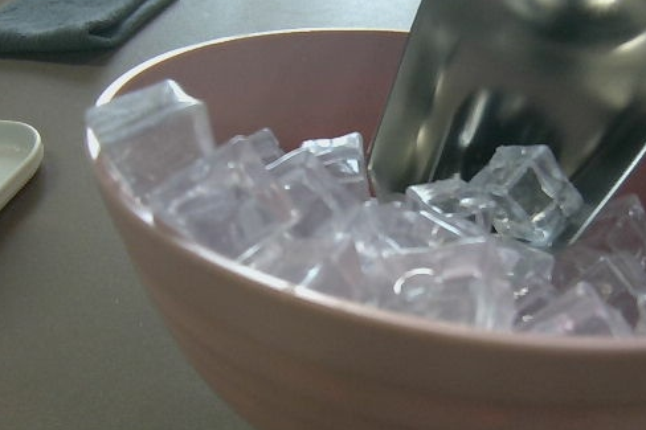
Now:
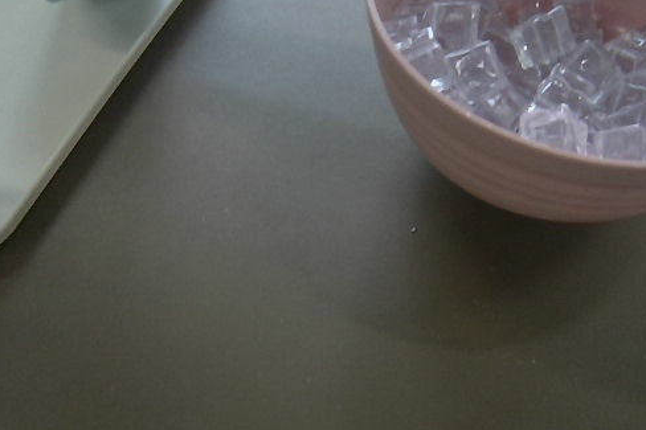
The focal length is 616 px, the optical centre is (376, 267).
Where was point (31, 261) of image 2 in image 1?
out of view
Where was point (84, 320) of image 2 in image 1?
out of view
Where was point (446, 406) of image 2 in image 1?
out of view
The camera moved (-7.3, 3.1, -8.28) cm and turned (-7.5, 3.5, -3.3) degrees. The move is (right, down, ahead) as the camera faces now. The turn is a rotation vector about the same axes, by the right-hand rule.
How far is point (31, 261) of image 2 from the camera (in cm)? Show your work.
Match in image 1: out of view, so can't triangulate
Depth ≈ 31.1 cm
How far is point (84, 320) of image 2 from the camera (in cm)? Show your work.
Match in image 1: out of view, so can't triangulate
Depth ≈ 29.5 cm
